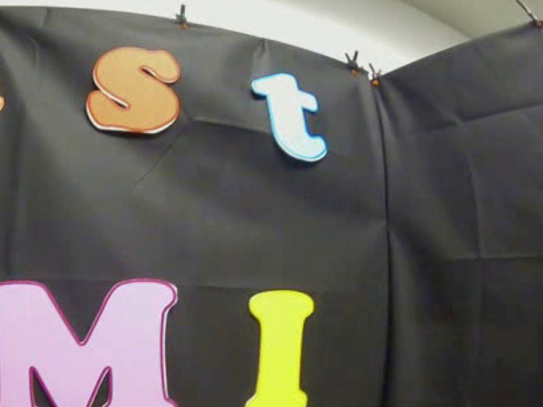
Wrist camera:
<question>How much distance lies between the point at (294, 135) and the point at (495, 375), point to point?
(1) 0.724m
(2) 1.479m
(3) 3.021m
(4) 0.355m</question>
<answer>1</answer>
<question>How much distance lies between the point at (301, 64) and the point at (115, 169), point to point?
(1) 0.602m
(2) 1.073m</question>
<answer>1</answer>
<question>How much distance lies between the point at (487, 204) and the point at (13, 405), point to point?
(1) 1.689m
(2) 1.028m</question>
<answer>2</answer>
